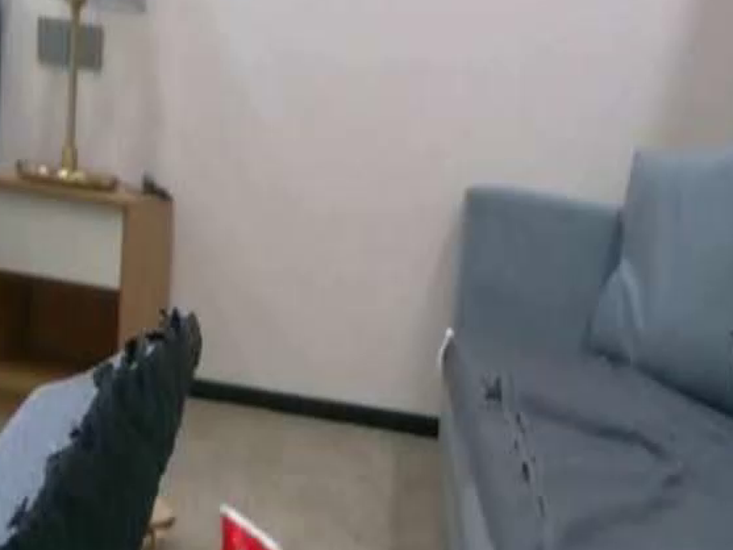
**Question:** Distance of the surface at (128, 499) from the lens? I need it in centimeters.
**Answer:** 9 centimetres

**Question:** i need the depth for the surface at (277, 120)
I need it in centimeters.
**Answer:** 189 centimetres

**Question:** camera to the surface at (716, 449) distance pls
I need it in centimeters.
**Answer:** 94 centimetres

